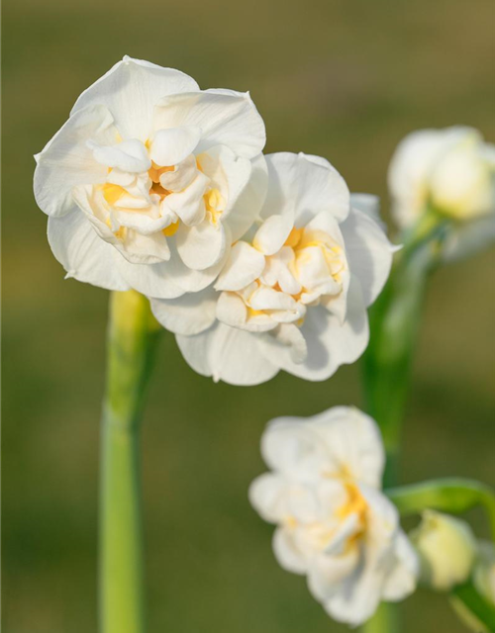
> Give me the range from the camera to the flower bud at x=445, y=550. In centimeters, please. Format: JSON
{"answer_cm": 30.0}
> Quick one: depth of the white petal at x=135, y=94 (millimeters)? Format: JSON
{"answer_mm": 259}
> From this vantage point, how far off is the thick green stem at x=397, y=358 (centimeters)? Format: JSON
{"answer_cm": 33.5}
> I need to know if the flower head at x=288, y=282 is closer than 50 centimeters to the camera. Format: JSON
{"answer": true}
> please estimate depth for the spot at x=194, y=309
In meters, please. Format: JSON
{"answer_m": 0.269}
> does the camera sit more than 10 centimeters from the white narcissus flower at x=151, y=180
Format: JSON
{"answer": true}
